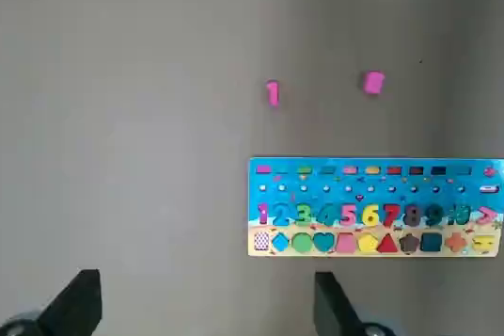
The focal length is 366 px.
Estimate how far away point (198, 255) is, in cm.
65.6
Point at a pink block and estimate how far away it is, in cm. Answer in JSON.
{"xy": [374, 83], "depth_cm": 58.5}
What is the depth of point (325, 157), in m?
0.617
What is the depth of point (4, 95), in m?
0.610
